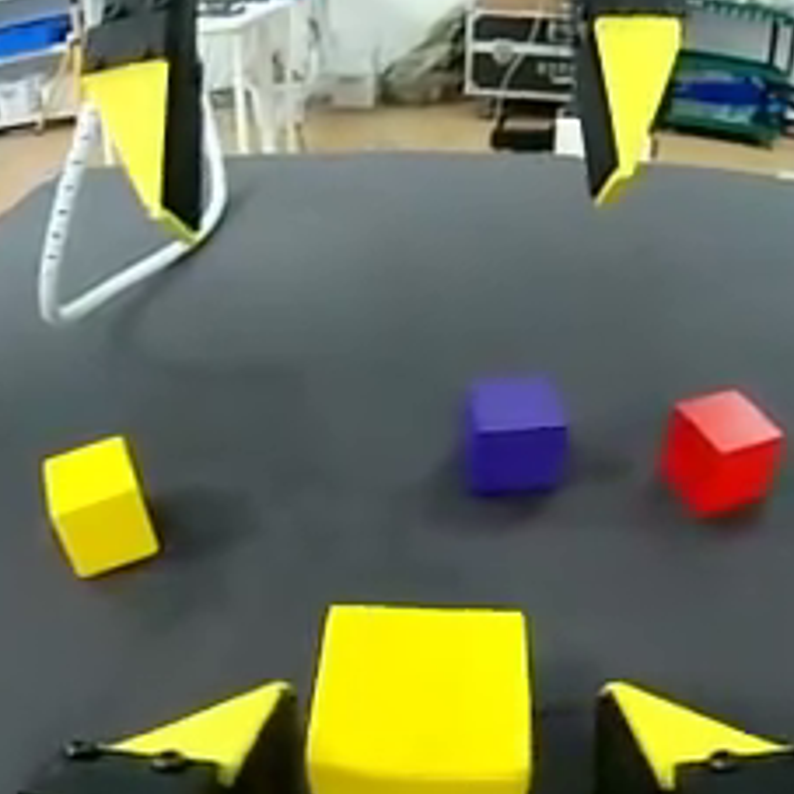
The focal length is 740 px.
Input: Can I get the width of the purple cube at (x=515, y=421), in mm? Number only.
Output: 34
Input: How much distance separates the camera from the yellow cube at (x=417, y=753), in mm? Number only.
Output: 93
